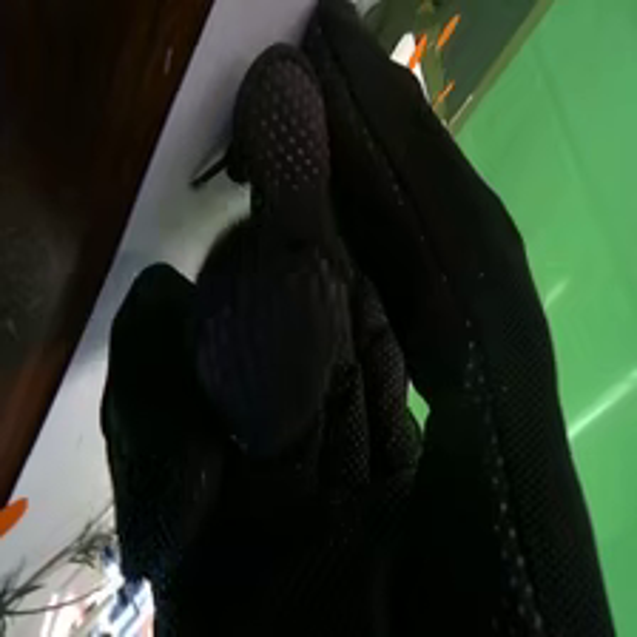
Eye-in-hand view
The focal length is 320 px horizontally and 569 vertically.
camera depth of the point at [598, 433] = 53.4 centimetres.
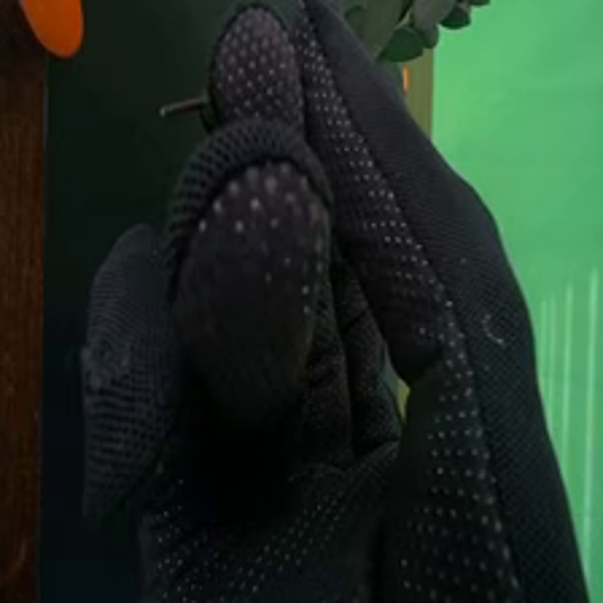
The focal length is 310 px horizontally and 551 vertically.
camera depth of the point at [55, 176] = 8.2 centimetres.
